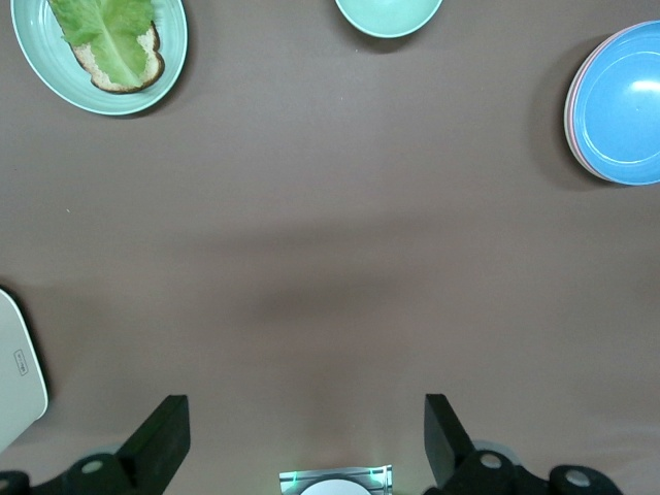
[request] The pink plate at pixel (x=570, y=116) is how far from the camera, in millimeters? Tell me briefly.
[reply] 520mm or so.
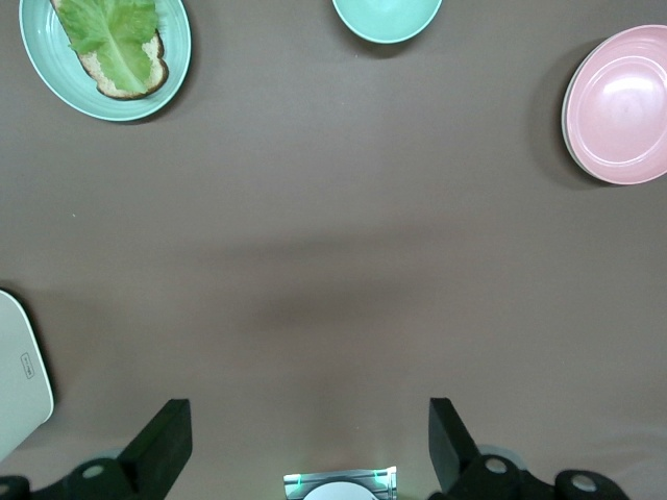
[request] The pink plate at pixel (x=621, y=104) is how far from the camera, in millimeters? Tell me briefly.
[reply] 542mm or so.
